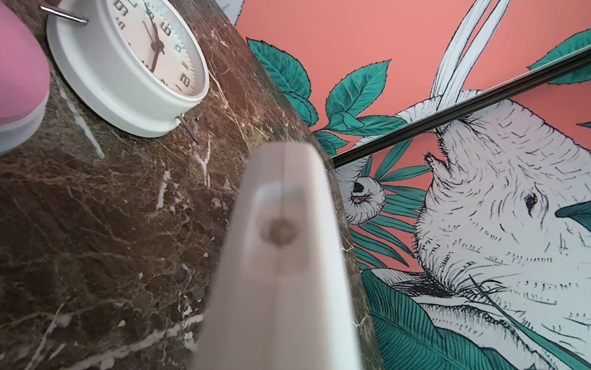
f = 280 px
How much further away from here is the surface at (370, 346) than the surface at (229, 75)? (Unit: mm) Format: JSON
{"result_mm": 217}
Does the surface at (237, 167) lie farther from the camera than the surface at (520, 217)? Format: JSON
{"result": false}
nearer the camera? the surface at (92, 74) or the surface at (143, 181)
Format: JSON
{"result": "surface at (92, 74)"}
From the camera, how far is the surface at (481, 289)? (Unit: mm) Format: JSON
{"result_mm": 733}
